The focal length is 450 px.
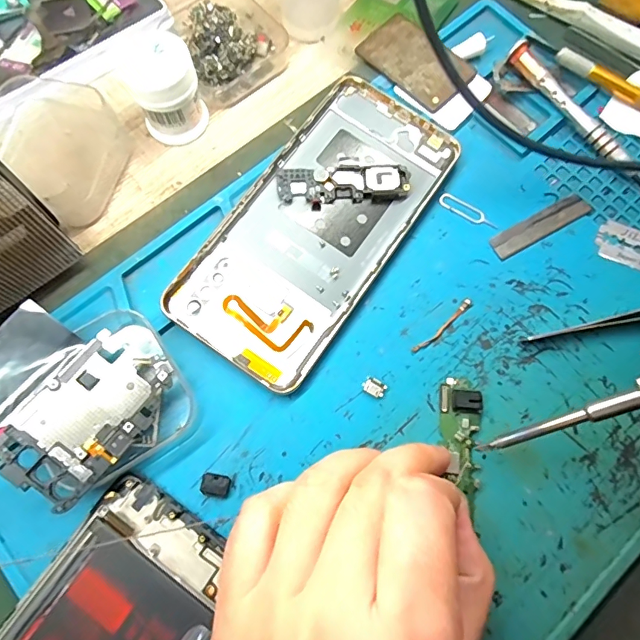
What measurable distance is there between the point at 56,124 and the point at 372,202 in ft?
0.57

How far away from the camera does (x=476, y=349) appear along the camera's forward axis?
0.704 ft

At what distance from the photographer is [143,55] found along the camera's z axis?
0.710ft

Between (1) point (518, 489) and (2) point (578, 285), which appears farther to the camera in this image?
(2) point (578, 285)

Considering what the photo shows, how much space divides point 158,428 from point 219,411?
1.07 inches

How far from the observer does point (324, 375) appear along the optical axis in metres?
0.21

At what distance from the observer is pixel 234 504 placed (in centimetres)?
19.4

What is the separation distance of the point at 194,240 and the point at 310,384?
9.4 centimetres

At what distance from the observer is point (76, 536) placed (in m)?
0.18

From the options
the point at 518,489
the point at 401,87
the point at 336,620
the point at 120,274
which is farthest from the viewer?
the point at 401,87

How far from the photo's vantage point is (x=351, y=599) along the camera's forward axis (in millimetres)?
122

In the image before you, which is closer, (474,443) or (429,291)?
(474,443)

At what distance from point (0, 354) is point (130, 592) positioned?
10.8cm

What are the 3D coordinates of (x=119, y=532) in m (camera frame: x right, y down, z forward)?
(-0.081, 0.086, 0.183)

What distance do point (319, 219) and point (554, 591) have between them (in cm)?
19.2

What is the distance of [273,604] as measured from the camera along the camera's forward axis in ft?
0.44

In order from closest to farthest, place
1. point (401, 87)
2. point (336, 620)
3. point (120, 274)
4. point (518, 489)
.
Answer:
point (336, 620)
point (518, 489)
point (120, 274)
point (401, 87)

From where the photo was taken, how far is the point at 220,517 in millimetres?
192

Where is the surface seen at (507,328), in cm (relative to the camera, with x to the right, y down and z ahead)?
(9.0, 0.4, 21.7)

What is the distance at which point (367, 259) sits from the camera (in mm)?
225

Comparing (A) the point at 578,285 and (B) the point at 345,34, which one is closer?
(A) the point at 578,285

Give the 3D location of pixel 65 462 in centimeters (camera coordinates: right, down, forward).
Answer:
(-10.1, 5.6, 17.9)

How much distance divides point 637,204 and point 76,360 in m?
0.28
